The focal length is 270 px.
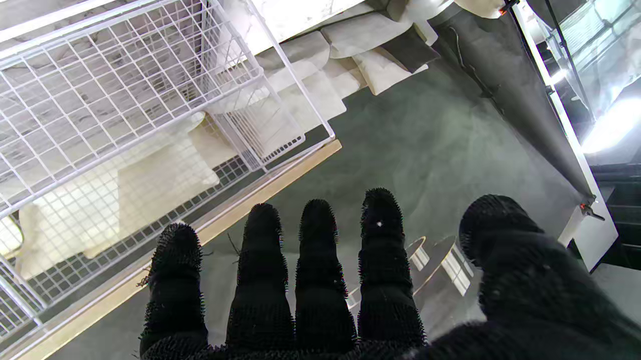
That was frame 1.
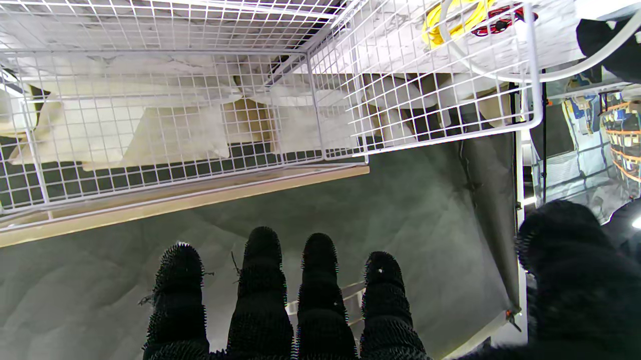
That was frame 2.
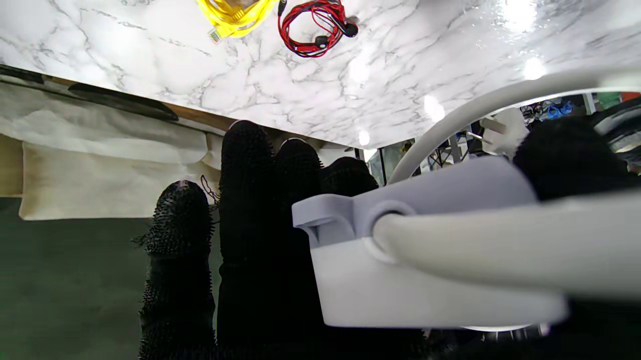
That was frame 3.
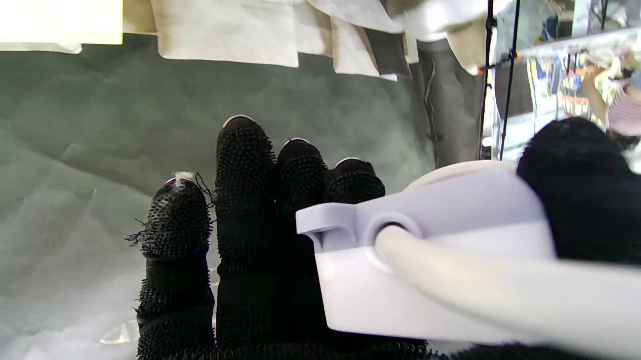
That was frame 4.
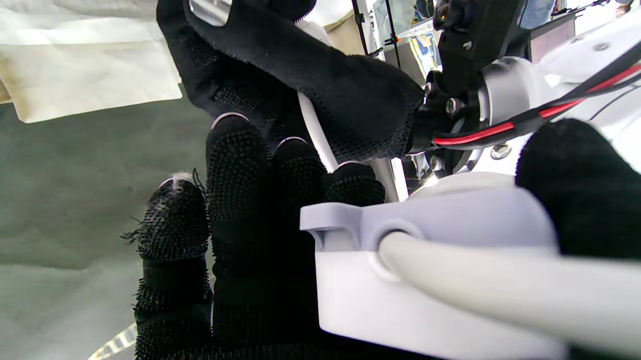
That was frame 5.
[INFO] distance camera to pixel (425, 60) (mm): 2483
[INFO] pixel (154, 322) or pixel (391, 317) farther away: pixel (154, 322)
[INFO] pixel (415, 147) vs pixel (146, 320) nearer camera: pixel (146, 320)
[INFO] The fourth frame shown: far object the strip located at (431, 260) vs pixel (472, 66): pixel (472, 66)
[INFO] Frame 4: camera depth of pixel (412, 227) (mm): 61
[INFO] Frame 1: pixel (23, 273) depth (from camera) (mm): 549
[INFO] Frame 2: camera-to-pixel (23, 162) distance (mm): 568
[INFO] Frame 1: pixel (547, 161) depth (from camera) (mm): 1166
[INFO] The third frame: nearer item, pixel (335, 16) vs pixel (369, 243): pixel (369, 243)
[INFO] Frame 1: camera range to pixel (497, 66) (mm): 1162
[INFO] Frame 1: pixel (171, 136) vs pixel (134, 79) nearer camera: pixel (134, 79)
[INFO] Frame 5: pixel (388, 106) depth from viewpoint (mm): 148
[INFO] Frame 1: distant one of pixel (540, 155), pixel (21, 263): pixel (540, 155)
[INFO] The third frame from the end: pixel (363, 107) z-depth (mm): 544
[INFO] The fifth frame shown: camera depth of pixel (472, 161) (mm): 158
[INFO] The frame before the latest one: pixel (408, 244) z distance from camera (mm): 60
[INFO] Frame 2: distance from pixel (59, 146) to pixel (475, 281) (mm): 1508
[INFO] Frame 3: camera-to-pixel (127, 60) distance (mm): 312
